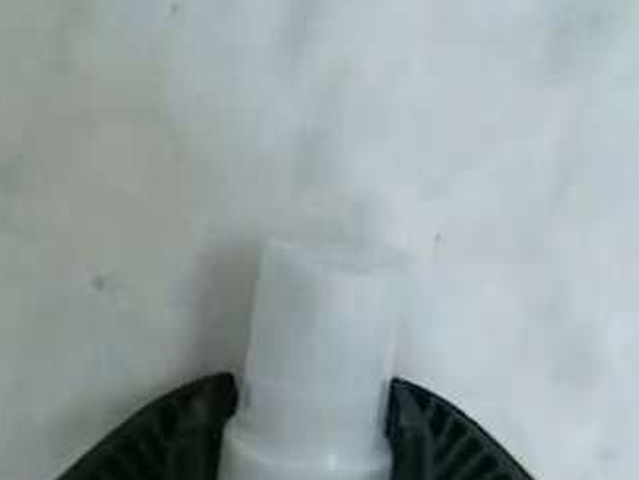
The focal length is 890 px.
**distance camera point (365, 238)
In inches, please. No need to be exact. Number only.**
6

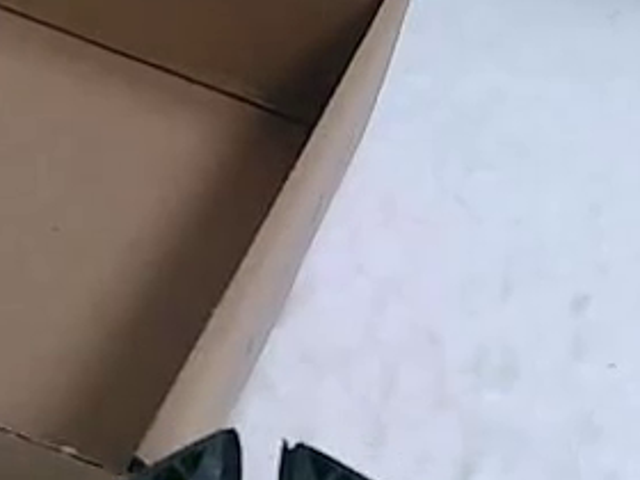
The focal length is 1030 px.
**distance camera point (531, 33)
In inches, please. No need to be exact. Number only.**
14

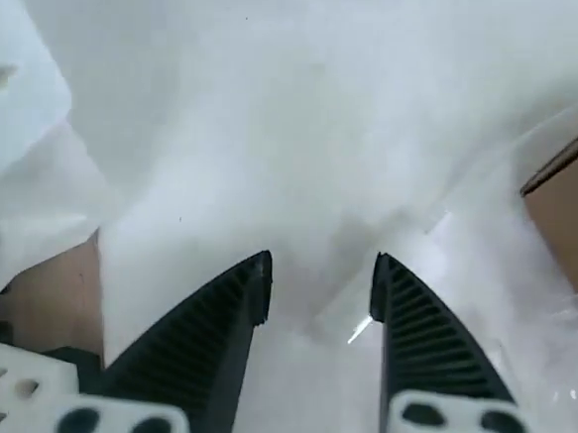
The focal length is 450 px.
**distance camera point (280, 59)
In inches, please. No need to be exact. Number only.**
7

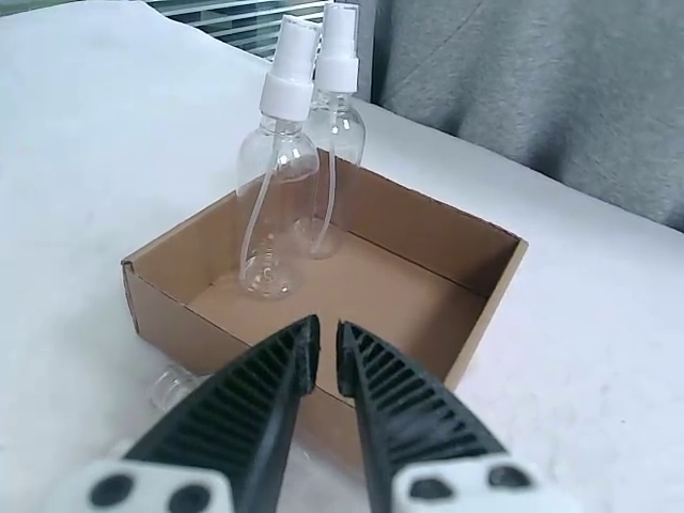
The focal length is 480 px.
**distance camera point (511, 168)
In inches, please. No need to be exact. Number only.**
18

